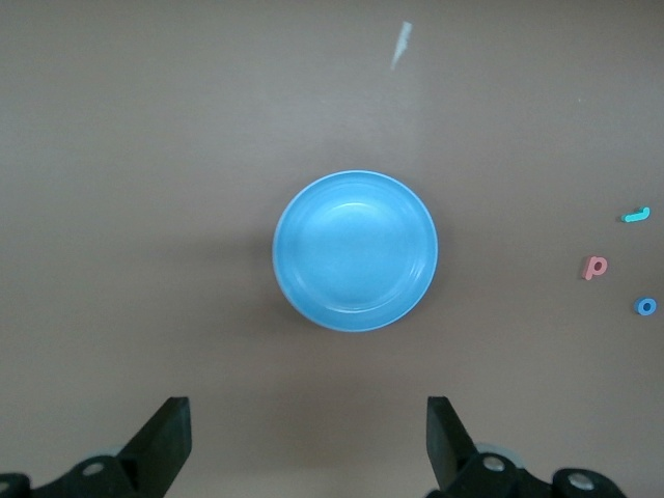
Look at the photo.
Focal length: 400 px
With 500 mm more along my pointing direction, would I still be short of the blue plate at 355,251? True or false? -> False
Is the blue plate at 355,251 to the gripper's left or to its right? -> Right
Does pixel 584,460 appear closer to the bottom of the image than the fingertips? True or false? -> True
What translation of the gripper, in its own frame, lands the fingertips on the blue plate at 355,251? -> Right 35 mm; up 35 mm; forward 339 mm
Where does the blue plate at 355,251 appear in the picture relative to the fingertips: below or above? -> Above
